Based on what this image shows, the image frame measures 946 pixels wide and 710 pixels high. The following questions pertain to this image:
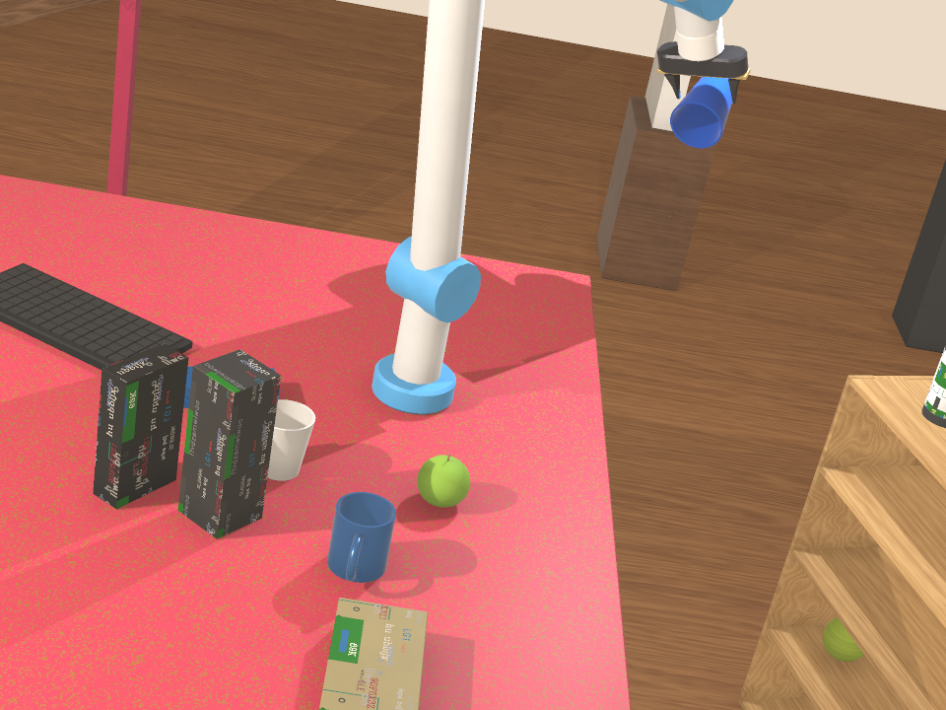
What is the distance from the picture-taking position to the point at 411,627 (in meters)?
1.622

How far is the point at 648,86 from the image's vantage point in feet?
14.135

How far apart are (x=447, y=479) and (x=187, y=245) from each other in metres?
0.732

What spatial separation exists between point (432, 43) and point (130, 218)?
0.784 m

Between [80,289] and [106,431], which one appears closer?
[106,431]

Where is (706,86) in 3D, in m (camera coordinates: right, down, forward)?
(0.342, -0.394, 2.306)

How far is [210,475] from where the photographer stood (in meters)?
1.737

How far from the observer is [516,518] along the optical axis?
1904mm

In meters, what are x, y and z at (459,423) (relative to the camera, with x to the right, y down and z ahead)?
(-0.018, 0.090, 2.072)

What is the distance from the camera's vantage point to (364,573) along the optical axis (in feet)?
5.691

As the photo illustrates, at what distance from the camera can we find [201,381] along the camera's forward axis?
5.580 feet

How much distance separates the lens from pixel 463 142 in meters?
1.898

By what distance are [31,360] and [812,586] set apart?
1.413m

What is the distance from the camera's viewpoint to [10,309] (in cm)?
209.0

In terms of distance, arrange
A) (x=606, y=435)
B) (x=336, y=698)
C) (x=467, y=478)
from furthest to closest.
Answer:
(x=606, y=435) > (x=467, y=478) > (x=336, y=698)

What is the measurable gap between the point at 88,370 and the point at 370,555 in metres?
0.526

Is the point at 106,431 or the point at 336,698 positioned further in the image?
the point at 106,431

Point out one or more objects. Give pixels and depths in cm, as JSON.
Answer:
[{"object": "cup", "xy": [703, 112], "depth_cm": 236.1}]
